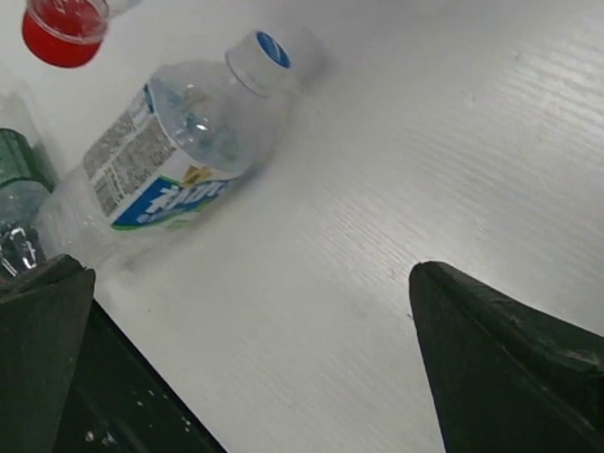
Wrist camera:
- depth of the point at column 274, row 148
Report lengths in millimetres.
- 325 mm
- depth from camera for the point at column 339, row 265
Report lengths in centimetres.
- 30.5 cm
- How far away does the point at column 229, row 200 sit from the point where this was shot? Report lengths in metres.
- 0.344 m
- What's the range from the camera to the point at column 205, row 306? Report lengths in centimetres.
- 35.6 cm
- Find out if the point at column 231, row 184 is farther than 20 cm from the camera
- yes
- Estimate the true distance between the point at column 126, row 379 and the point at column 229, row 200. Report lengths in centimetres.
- 15.7 cm
